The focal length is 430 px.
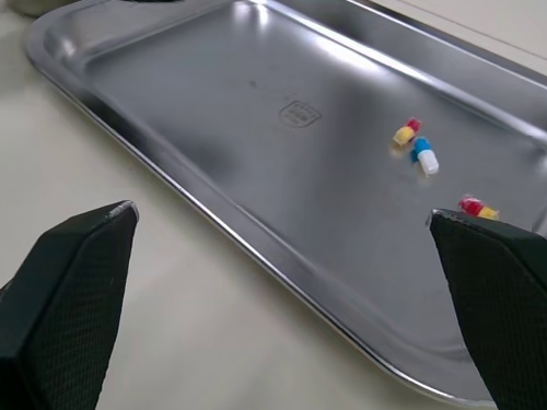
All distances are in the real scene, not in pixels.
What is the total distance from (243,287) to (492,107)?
20.3 centimetres

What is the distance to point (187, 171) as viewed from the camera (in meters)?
0.190

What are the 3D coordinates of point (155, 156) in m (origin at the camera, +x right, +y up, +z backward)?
(-0.055, 0.022, -0.193)

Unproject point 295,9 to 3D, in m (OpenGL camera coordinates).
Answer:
(0.017, 0.155, -0.332)

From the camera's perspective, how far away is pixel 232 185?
0.696ft

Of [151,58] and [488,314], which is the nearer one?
[488,314]

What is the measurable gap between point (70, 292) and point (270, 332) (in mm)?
113

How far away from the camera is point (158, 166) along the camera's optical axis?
188 mm

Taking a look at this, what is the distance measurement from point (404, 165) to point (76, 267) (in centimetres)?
20.1

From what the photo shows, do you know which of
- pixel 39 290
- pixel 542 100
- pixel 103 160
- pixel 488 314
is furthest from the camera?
pixel 542 100

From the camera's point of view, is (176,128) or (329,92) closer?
(176,128)

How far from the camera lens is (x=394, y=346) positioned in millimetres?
146

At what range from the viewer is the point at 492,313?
79mm

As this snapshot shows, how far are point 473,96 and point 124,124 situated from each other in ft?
0.714

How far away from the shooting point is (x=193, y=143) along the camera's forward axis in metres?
0.230

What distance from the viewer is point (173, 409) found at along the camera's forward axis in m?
0.145

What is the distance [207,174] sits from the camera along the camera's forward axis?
0.710 feet

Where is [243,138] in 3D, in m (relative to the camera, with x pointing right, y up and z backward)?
(-0.018, 0.037, -0.238)

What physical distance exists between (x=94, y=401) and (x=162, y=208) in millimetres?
131

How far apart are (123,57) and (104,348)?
244 mm

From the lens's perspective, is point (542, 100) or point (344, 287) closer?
point (344, 287)

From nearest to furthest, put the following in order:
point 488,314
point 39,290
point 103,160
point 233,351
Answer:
point 39,290
point 488,314
point 233,351
point 103,160

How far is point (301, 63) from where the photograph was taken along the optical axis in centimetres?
29.3
